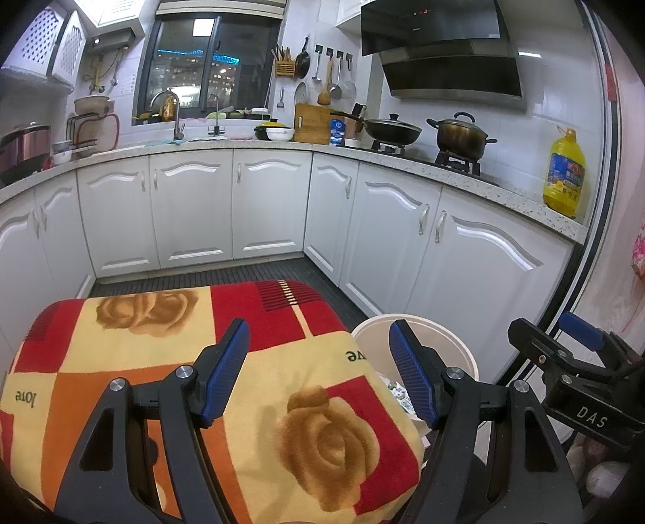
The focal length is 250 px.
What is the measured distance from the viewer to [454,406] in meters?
0.059

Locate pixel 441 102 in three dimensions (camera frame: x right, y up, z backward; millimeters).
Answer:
(715, 940, -1094)

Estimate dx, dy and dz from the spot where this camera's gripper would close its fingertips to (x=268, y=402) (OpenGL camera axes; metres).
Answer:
(-0.055, -0.118, -0.109)

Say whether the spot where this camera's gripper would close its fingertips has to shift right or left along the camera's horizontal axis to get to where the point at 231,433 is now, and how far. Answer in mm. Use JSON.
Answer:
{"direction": "left", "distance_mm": 88}

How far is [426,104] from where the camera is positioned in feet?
3.884

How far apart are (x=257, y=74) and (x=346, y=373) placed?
2116 mm

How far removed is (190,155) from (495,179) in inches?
60.39

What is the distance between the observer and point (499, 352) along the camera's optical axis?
0.552 m

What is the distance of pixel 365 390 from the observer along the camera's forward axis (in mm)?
269

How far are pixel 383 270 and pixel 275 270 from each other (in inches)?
29.26

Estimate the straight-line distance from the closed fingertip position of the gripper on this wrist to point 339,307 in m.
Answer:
1.146

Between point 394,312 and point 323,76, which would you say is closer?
point 394,312

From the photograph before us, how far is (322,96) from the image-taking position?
145.2 cm

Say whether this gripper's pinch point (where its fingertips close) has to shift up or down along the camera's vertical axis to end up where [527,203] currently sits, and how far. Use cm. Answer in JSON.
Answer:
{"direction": "up", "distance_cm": 17.9}

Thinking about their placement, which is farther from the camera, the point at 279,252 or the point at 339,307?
the point at 279,252

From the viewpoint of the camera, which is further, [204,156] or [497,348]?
[204,156]

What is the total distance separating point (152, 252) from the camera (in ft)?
3.893

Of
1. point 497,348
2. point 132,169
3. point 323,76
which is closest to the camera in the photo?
point 497,348

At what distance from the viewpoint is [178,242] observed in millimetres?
1243

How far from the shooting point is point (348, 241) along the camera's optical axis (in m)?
1.197

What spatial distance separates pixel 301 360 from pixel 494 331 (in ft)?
1.972

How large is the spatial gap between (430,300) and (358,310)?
50.8 cm

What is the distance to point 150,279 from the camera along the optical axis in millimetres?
1230

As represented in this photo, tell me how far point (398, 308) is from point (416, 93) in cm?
125.7

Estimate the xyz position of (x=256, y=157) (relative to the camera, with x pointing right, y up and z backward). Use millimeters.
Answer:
(-341, 580, -1240)

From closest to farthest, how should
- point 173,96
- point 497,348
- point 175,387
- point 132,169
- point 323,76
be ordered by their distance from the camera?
1. point 175,387
2. point 497,348
3. point 132,169
4. point 173,96
5. point 323,76

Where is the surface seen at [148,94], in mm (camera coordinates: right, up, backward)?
(-1263, 1252, -1180)
